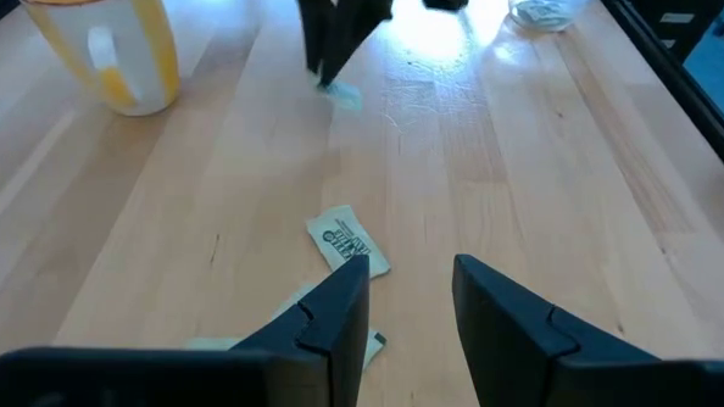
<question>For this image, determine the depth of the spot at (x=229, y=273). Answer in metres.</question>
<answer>0.250 m</answer>
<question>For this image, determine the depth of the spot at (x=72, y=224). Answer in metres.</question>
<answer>0.270 m</answer>
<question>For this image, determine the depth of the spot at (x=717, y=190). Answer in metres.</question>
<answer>0.309 m</answer>
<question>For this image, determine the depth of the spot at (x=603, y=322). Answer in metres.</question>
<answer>0.237 m</answer>
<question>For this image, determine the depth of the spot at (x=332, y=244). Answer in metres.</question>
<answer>0.265 m</answer>
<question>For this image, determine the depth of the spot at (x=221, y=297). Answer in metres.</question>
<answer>0.240 m</answer>
